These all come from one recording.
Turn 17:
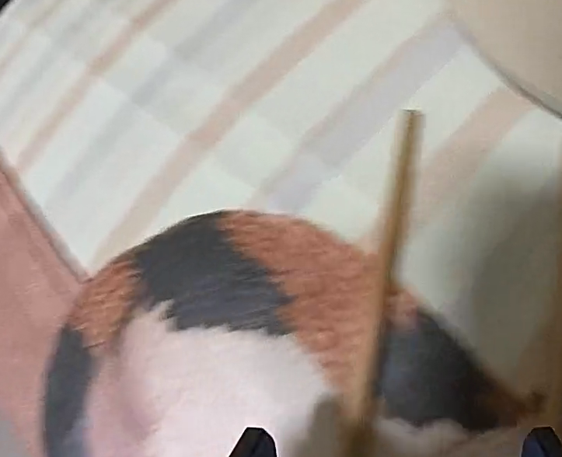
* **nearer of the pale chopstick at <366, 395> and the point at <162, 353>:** the pale chopstick at <366, 395>
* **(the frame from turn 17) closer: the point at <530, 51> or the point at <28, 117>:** the point at <530, 51>
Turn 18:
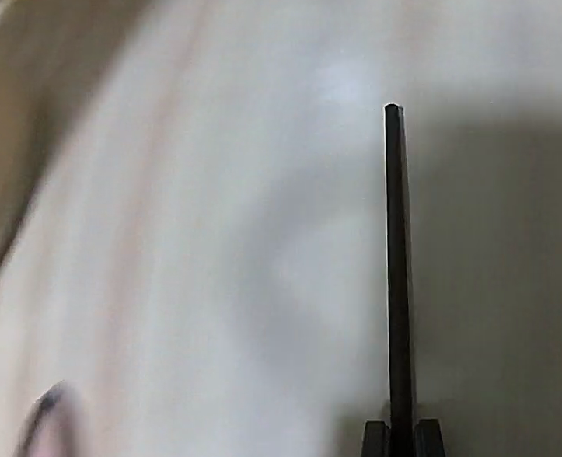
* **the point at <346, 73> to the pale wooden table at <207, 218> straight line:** 0.072 meters
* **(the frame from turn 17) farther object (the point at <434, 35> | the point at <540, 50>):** the point at <434, 35>
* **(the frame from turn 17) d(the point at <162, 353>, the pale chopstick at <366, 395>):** 0.073 meters
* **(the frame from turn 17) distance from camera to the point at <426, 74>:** 0.165 meters
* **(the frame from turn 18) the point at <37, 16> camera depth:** 0.267 meters
